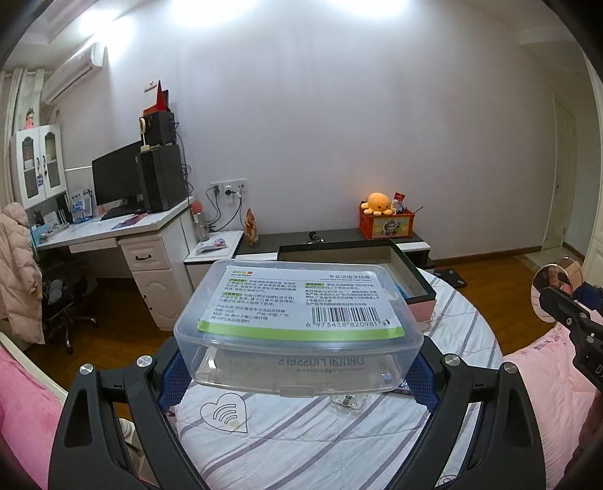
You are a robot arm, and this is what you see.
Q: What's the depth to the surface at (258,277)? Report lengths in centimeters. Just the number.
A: 10.2
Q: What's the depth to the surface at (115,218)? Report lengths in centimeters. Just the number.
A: 120.3
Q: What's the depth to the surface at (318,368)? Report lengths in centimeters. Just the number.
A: 6.9
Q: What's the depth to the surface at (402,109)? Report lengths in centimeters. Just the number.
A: 122.8
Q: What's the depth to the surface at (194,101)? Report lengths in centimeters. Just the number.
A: 117.1
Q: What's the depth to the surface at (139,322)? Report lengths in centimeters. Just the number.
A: 133.3
